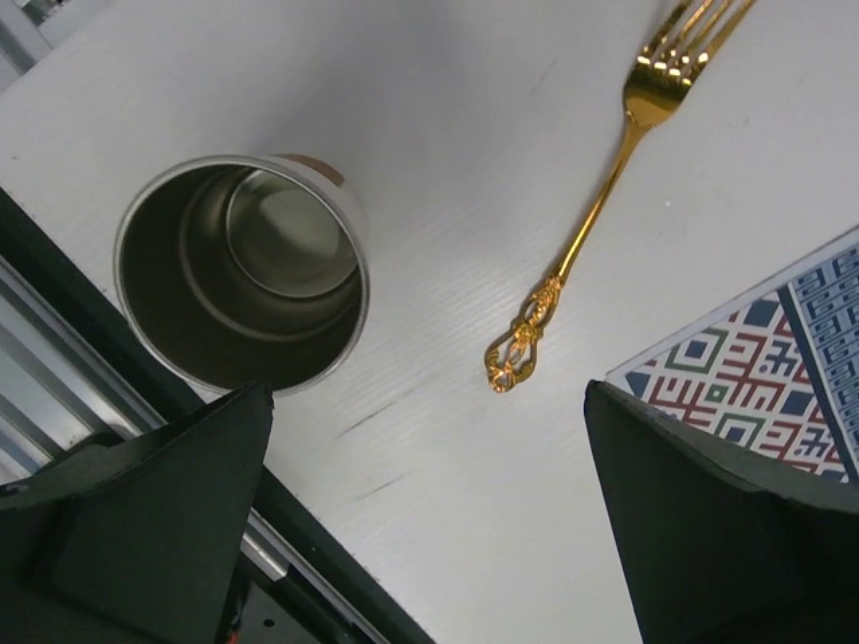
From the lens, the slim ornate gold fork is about 23.5 cm away.
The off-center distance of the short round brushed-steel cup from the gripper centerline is 8.5 cm to the left.
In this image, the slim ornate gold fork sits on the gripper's right.
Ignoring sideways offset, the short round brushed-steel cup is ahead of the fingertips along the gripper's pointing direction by 8.9 cm.
